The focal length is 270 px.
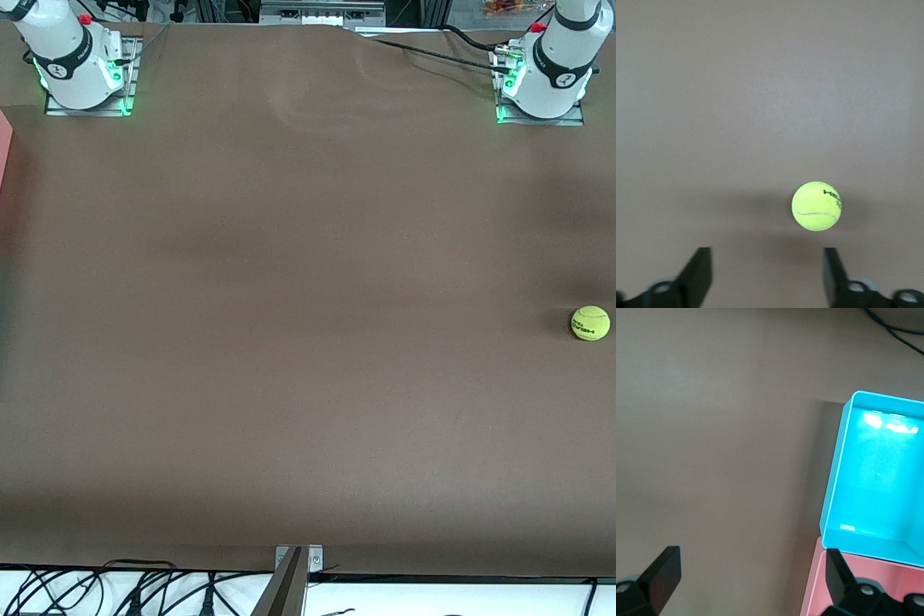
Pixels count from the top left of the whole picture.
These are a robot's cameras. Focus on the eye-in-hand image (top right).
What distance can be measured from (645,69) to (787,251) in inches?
13.61

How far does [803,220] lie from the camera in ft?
1.127

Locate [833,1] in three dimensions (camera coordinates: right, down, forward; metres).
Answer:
(0.090, -0.218, 0.380)

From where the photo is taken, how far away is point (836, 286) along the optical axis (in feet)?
0.380

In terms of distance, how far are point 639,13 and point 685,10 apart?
7.1cm

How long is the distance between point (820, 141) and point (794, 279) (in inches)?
8.15

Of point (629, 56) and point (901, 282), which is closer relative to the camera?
point (901, 282)

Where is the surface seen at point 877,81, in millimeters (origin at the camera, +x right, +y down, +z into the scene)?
(152, -102, 375)

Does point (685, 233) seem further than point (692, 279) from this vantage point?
Yes

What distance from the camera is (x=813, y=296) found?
1.295ft

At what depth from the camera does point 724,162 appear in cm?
40.6

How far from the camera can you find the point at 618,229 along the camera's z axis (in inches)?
16.89

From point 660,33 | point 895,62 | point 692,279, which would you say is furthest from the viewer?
point 660,33

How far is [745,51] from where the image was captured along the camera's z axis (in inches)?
15.65

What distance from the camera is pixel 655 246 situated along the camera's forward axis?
422 millimetres

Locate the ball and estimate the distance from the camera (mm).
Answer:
(816, 206), 335 mm

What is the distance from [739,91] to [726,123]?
51mm

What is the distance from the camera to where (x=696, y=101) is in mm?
409
